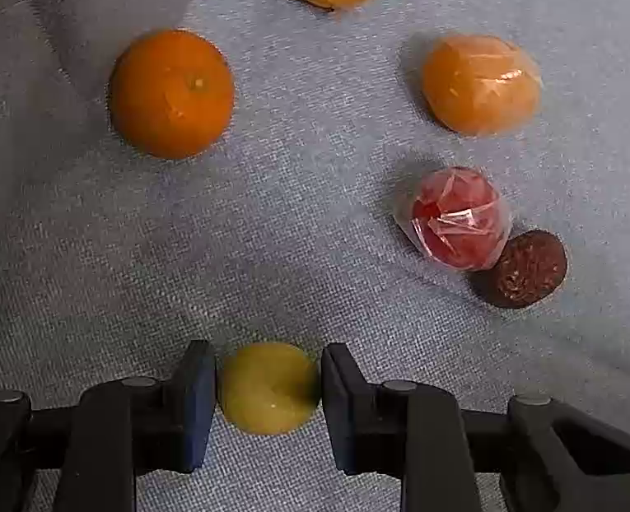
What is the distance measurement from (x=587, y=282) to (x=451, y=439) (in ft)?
0.495

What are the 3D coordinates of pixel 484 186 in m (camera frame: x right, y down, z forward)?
(0.052, -0.020, 0.180)

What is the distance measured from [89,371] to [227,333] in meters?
0.042

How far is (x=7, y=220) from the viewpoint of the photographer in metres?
0.147

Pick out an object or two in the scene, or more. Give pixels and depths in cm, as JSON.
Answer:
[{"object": "small yellow fruit", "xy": [267, 388], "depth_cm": 14.5}]

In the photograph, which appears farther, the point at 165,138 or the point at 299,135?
the point at 299,135

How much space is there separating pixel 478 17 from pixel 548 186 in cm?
7.2

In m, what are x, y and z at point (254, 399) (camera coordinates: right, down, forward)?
(-0.014, 0.035, 0.145)

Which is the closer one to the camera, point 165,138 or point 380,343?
point 165,138

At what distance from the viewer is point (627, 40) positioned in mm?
247

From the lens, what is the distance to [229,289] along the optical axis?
0.180 meters

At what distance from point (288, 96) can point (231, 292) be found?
68mm

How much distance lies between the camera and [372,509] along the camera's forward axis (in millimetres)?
176

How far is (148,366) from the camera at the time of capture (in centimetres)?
16.9

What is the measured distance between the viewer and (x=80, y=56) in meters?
0.143

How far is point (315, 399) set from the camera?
0.151 m

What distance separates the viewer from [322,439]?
6.97 inches

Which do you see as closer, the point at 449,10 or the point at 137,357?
the point at 137,357
